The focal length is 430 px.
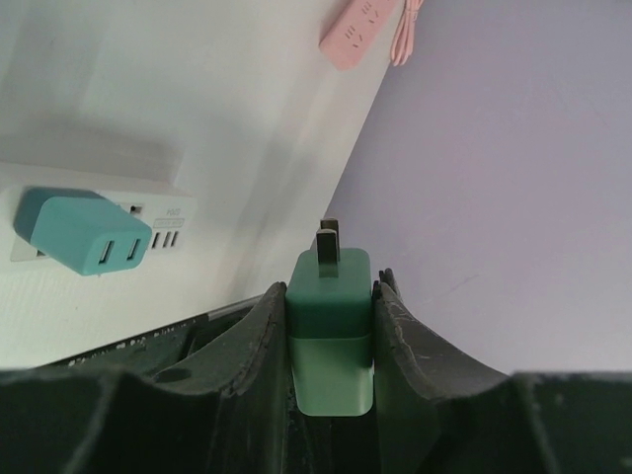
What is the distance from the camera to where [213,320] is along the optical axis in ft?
1.766

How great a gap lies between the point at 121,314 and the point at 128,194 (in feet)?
0.473

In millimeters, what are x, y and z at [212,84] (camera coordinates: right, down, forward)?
(-83, -123, 346)

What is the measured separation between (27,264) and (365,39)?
42.3 centimetres

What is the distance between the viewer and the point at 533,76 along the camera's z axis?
74.8 cm

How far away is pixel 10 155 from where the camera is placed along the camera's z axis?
0.734ft

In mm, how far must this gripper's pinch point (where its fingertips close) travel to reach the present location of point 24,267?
170

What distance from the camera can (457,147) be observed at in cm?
78.6

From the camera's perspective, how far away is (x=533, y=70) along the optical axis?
748 millimetres

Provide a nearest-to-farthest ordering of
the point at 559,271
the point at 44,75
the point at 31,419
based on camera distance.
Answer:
the point at 31,419 < the point at 44,75 < the point at 559,271

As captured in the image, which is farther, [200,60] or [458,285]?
[458,285]

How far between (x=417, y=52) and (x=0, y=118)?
2.462 ft

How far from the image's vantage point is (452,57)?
2.583ft

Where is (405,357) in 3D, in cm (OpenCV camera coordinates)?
(1.7, 2.3, 8.0)

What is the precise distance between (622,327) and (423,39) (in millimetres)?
636

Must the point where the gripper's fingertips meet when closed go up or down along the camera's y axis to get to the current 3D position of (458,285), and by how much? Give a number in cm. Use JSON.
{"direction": "down", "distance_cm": 7.4}

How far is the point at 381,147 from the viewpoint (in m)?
0.824

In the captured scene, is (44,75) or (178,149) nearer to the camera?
(44,75)

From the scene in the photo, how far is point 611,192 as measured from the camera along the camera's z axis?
2.342ft

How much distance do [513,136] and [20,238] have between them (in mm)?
767

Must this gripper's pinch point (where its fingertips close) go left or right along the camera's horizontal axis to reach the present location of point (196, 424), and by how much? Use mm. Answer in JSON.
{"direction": "left", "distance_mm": 20}

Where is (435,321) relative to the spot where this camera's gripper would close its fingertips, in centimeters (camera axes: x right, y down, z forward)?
(22.2, 14.1, 64.2)

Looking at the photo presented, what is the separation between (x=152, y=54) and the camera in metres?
0.278

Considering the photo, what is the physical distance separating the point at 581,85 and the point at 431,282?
44.2 centimetres

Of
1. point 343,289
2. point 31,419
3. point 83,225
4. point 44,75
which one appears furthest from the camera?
point 44,75

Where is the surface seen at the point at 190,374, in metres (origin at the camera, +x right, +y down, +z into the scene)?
(-0.021, 0.023, 0.072)

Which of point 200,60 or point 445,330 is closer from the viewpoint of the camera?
point 200,60
